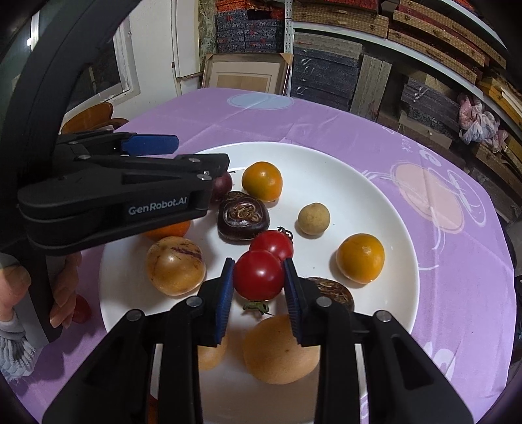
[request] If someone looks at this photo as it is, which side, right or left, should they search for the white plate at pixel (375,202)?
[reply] Right
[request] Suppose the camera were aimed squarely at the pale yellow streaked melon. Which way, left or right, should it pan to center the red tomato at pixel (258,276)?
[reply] Right
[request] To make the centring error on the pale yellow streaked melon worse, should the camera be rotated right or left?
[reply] Right
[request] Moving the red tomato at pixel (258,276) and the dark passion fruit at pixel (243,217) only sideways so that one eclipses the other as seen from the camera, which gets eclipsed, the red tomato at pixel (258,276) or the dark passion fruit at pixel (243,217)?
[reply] The dark passion fruit
